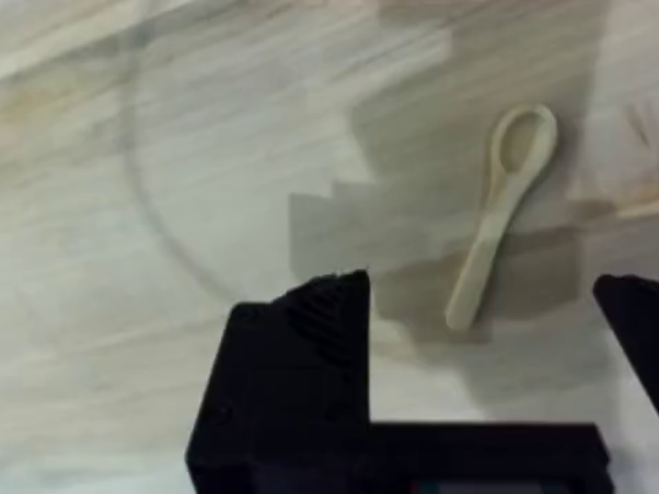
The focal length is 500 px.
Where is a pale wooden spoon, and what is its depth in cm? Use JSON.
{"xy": [514, 179], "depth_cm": 22.2}
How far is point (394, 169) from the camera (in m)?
0.225
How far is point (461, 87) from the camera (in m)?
0.209
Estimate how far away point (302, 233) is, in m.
0.241
